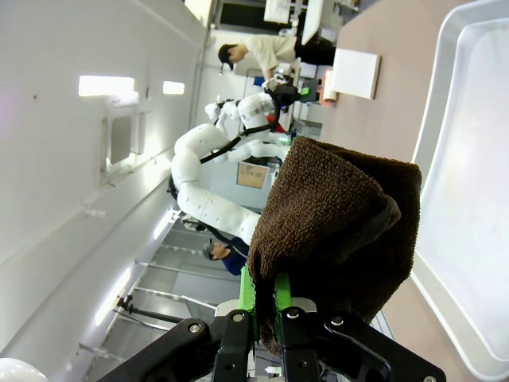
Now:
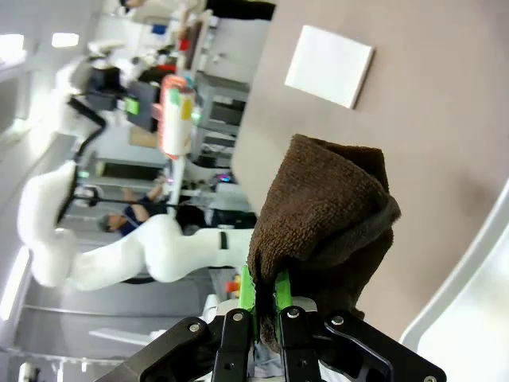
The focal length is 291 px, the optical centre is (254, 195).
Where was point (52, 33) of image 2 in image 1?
[161, 81]
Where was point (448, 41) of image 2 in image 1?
[409, 33]
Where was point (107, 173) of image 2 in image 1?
hidden
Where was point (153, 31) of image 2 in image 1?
[255, 83]
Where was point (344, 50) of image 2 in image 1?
[362, 60]
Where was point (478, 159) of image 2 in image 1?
[425, 93]
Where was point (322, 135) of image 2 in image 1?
[360, 123]
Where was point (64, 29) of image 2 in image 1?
[171, 77]
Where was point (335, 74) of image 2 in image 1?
[358, 77]
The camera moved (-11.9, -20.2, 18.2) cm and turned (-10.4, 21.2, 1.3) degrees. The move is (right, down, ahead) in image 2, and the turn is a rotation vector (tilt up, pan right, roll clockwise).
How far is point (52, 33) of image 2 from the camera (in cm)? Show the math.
In image 1: (161, 81)
Lens distortion: too large to triangulate
Depth by eye ≈ 243.6 cm
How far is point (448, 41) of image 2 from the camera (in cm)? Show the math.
In image 1: (409, 33)
Lens distortion: too large to triangulate
Depth by eye ≈ 26.4 cm
